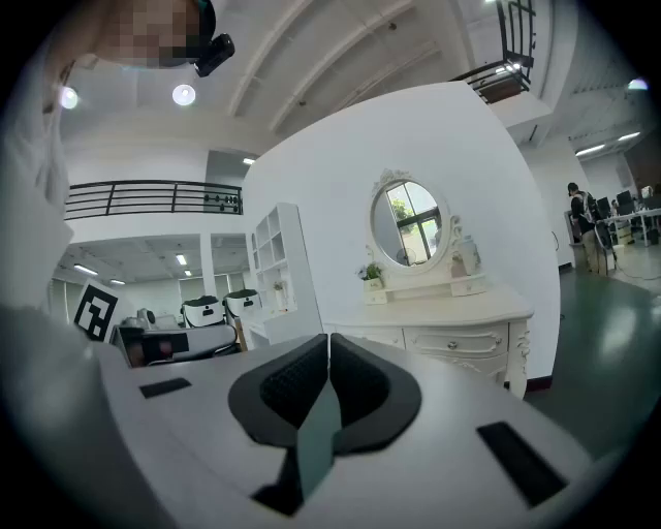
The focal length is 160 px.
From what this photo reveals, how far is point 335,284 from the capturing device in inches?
54.39

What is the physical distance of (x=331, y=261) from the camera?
1.40 meters

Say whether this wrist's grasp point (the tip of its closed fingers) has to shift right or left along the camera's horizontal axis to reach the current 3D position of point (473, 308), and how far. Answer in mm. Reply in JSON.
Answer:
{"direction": "right", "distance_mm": 540}

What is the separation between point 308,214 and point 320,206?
20.6 centimetres

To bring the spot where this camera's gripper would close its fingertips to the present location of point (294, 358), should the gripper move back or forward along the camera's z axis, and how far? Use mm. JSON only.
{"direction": "back", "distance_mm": 35}

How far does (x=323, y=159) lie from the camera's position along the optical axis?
136.2cm

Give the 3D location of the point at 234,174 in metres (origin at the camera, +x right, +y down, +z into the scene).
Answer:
(-3.089, -2.772, 4.176)

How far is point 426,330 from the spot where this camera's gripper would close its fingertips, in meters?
0.57

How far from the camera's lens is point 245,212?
3190 millimetres

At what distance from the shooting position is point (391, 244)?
0.99 metres

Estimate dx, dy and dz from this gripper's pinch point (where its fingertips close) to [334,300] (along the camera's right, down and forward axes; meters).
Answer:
(0.035, 0.316, 1.304)

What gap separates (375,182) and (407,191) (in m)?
0.23

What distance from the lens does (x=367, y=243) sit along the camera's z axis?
1089mm

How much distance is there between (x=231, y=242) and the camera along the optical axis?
371.6cm

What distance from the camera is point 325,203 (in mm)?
1386

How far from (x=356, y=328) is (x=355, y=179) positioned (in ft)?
3.42

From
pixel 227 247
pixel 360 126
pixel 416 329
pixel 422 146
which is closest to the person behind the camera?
pixel 416 329

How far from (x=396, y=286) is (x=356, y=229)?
0.51 m

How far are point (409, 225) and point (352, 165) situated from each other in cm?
66.8

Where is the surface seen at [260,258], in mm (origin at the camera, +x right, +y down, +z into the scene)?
(-925, -19, 1949)

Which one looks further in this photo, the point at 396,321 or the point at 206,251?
the point at 206,251

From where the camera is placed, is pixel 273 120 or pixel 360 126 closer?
pixel 360 126

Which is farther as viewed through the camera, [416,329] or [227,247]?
[227,247]

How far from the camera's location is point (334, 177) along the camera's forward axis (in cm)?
128.6

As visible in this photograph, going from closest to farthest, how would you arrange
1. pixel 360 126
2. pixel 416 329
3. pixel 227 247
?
pixel 416 329 → pixel 360 126 → pixel 227 247

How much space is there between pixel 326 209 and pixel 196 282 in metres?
3.87

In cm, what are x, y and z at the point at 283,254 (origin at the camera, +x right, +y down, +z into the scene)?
(-49.2, -5.8, 157.1)
